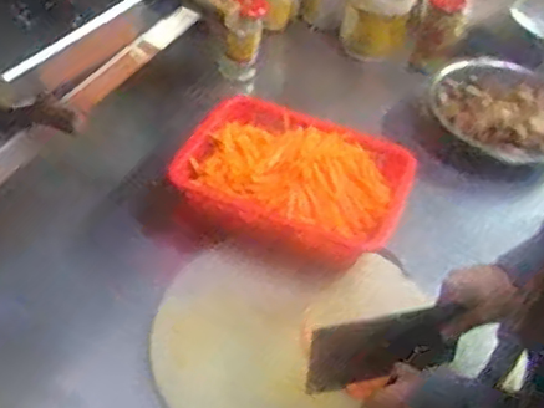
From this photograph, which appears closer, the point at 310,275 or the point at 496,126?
the point at 310,275

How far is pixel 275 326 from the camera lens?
1.04 m

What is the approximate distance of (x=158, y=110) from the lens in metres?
1.25

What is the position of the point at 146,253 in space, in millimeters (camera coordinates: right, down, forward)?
(-168, 66, 1044)

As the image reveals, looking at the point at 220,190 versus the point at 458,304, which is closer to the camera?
the point at 458,304

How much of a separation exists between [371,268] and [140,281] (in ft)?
1.00

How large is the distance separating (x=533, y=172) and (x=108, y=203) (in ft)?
2.15

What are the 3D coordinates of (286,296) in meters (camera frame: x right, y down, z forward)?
(0.020, 0.122, 1.032)

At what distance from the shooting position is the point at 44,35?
91.1cm

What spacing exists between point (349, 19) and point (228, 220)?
0.60 m

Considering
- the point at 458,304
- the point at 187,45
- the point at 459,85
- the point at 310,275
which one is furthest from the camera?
the point at 459,85

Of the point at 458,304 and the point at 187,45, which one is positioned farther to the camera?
the point at 187,45

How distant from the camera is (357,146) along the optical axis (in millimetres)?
1105

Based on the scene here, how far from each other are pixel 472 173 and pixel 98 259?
0.58 metres

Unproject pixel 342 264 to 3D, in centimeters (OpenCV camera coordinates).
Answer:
(9.1, 7.8, 101.0)

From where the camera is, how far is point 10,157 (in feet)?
3.28

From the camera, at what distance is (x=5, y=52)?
0.91 m

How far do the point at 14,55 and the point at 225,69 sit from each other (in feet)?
1.54

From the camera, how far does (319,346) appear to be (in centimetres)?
91.3

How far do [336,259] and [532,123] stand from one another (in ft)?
1.53

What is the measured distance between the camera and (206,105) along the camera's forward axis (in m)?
1.27

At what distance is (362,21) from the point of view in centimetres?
146.2

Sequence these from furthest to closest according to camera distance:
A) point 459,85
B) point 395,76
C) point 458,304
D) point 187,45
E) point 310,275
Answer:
point 395,76 → point 459,85 → point 187,45 → point 310,275 → point 458,304
